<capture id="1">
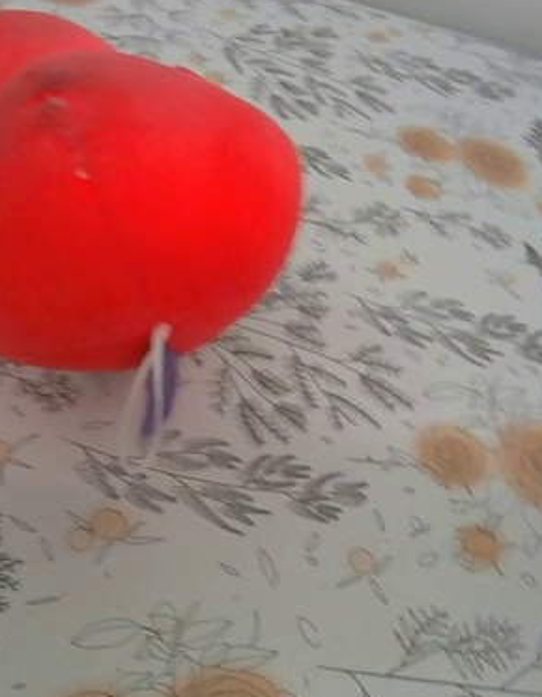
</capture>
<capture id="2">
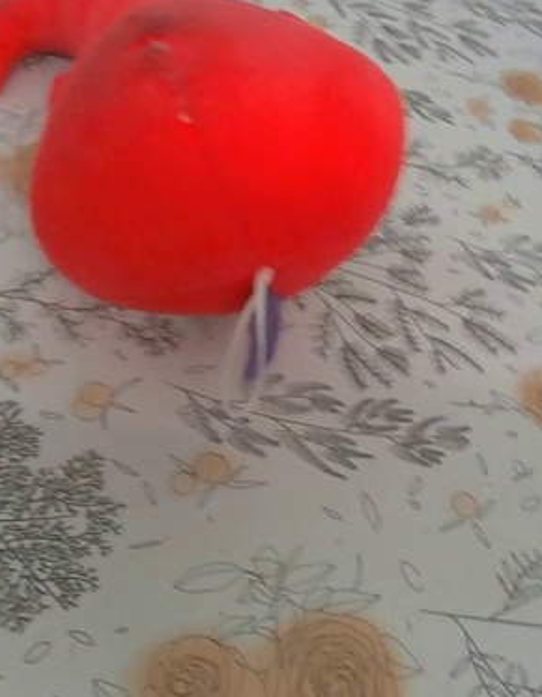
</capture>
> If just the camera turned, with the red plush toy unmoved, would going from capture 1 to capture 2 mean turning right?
no
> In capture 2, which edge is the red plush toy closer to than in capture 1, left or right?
right
